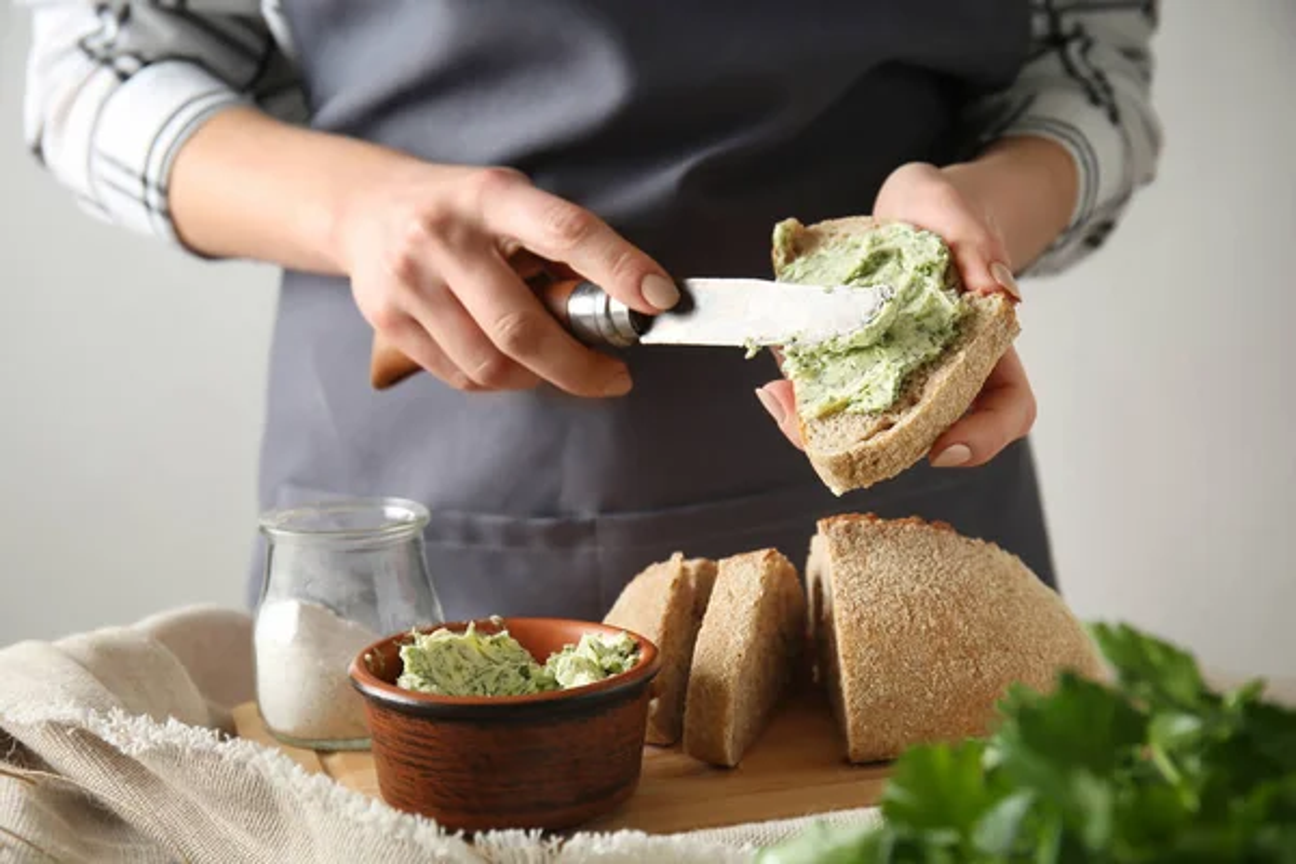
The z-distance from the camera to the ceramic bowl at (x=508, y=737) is 0.756 m.
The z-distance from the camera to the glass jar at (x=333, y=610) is 0.877 m.
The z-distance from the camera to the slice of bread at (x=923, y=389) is 0.827 m.
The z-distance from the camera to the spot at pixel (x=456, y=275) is 0.905 m.
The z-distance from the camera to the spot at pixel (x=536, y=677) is 0.795 m.
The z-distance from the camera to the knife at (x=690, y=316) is 0.868 m.
